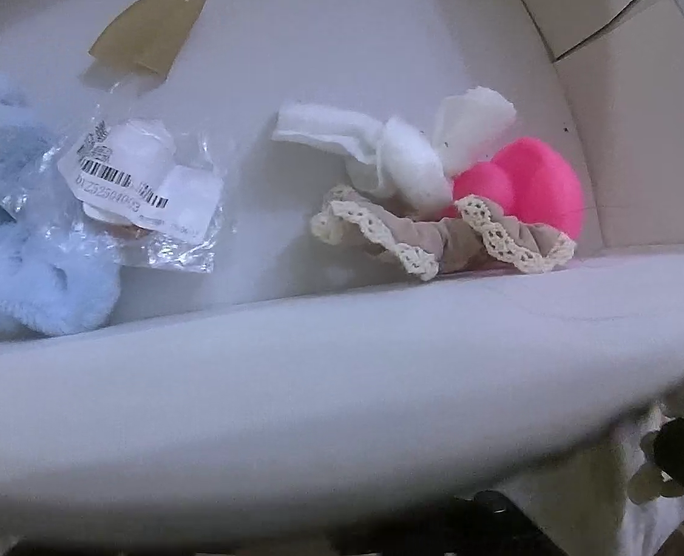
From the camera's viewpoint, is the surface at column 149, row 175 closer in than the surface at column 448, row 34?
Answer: yes
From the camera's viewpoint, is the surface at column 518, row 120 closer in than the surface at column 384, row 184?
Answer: no
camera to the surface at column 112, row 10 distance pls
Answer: 0.120 meters
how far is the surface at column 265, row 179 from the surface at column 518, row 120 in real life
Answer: 0.120 meters
